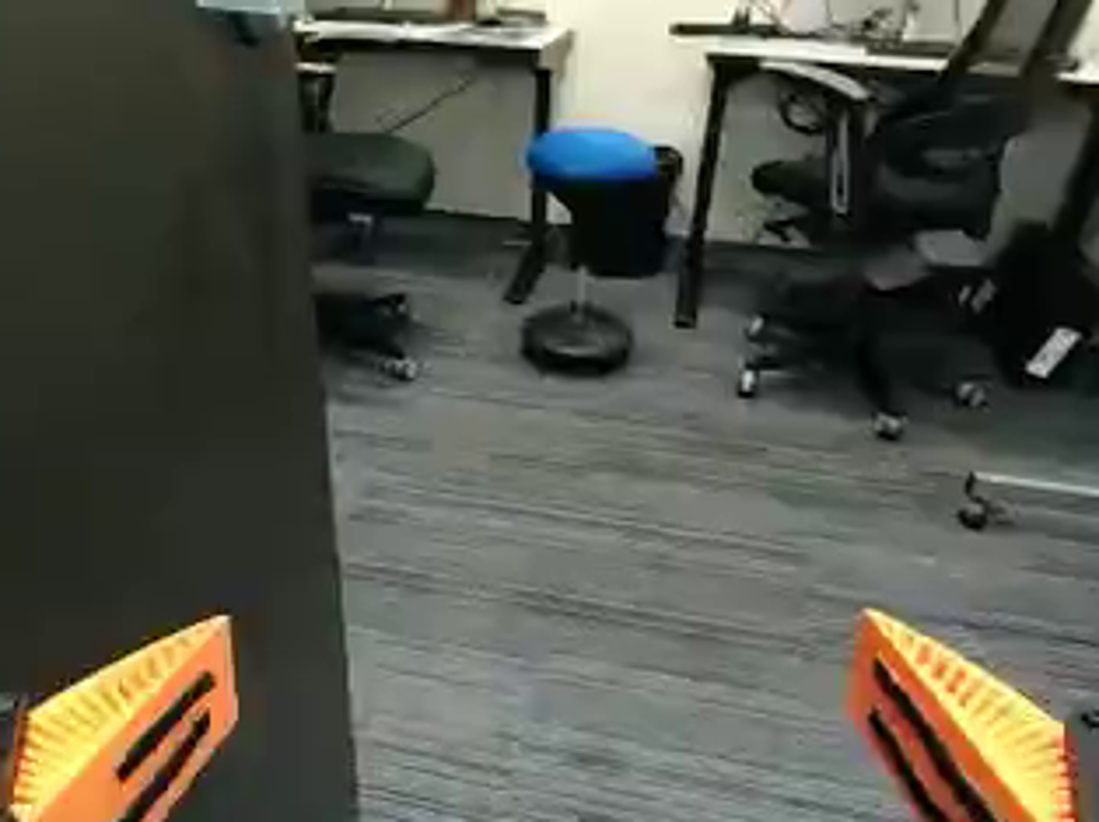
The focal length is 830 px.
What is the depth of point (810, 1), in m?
2.490
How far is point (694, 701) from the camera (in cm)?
131.2
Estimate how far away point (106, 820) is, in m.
0.142
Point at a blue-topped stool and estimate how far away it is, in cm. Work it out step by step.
Position in the image: (610, 176)
Opposite edges: (597, 373), (606, 129)
Size in pixels = √((606 − 597)² + (373 − 129)²) = 244 px
Real size ≈ 62.0 cm
Distance = focal length × real size / size in pixels = 830 × 62.0 / 244 = 210.9 cm
